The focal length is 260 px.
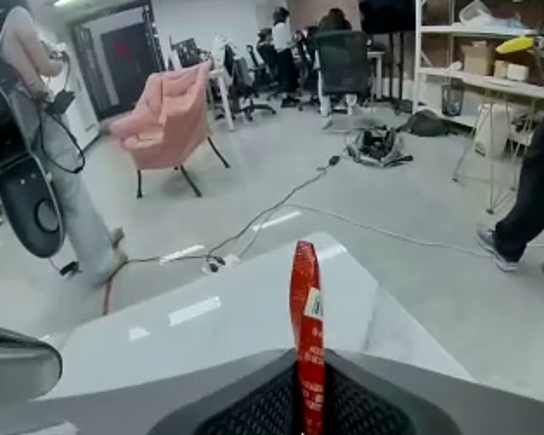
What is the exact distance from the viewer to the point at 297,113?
3461 mm

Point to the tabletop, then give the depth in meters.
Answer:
[191, 319], 0.465 meters

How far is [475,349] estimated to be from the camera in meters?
0.64

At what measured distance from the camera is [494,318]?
69.1cm

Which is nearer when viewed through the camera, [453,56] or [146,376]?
[146,376]

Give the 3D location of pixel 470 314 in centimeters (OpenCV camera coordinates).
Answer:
(69.2, 34.9, 73.5)

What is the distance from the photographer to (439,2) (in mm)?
2100

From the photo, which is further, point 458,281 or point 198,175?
point 198,175

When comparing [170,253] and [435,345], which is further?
[170,253]

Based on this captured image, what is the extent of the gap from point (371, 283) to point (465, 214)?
3.658ft

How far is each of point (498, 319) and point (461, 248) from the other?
1.275 feet

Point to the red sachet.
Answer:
(305, 298)

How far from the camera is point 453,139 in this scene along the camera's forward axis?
2.00 m

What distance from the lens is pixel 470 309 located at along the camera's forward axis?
0.75 m

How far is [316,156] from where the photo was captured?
208.4 cm

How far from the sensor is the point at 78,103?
4.39 m

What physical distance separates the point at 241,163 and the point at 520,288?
2.07m

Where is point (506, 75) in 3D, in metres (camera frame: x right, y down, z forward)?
(1.871, -1.195, 1.475)

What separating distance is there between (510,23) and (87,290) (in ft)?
10.97
